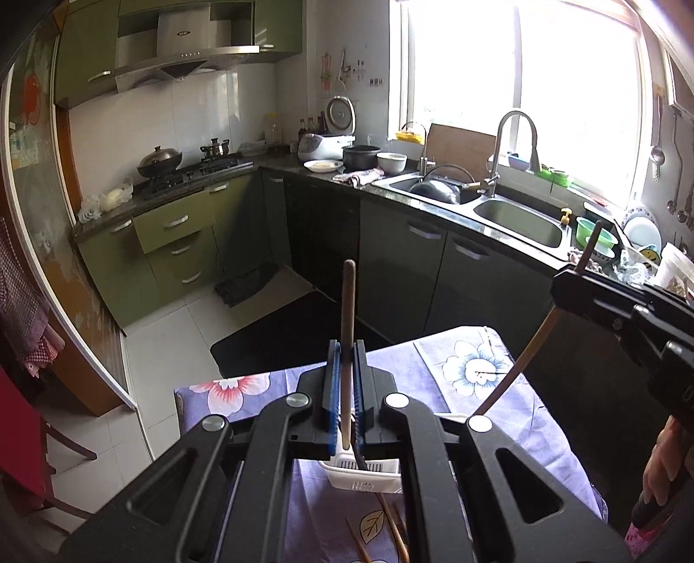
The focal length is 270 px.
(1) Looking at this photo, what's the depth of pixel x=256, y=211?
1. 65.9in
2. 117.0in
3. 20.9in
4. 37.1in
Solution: 1
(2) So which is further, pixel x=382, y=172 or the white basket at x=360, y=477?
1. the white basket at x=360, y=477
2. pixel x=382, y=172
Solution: 2
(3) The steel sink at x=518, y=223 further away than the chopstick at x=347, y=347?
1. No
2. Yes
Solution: 2
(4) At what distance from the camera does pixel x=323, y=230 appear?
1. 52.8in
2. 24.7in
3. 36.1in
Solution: 1
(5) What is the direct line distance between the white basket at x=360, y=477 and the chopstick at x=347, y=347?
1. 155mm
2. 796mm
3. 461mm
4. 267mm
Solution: 1
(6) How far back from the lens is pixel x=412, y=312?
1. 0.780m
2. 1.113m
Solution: 2
